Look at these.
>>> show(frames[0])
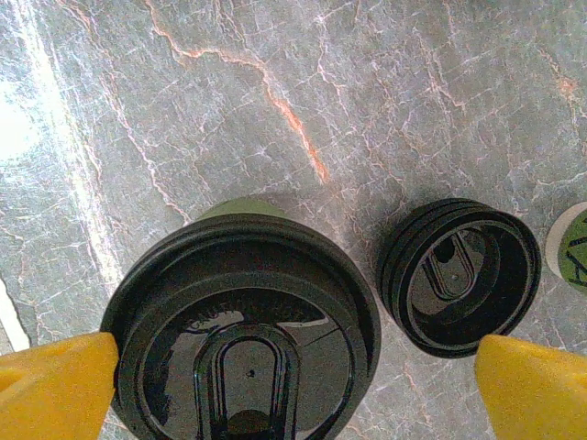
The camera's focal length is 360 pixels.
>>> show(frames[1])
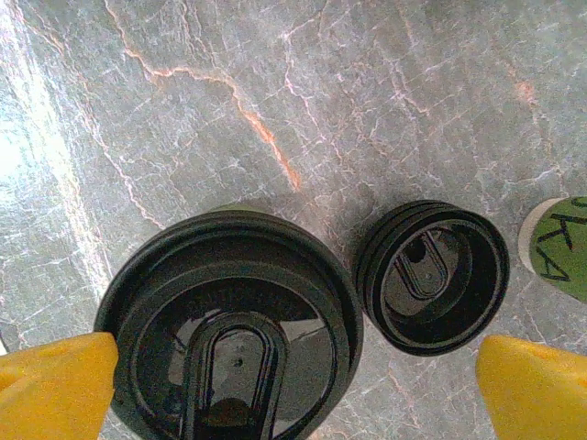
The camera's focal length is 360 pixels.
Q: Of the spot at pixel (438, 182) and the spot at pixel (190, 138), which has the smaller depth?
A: the spot at pixel (190, 138)
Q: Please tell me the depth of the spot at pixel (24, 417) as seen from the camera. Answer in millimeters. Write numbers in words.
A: sixty-four millimetres
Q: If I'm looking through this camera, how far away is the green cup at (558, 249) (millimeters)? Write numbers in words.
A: two hundred twenty-five millimetres
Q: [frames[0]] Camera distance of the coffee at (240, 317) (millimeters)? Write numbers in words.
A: ninety-two millimetres
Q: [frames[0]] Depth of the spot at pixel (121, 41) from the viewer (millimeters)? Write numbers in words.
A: one hundred eighty-three millimetres
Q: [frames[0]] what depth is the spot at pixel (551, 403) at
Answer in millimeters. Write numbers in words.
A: sixty-seven millimetres
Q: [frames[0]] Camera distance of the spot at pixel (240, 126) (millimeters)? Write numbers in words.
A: two hundred two millimetres
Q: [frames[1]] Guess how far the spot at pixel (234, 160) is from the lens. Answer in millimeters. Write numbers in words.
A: two hundred fourteen millimetres
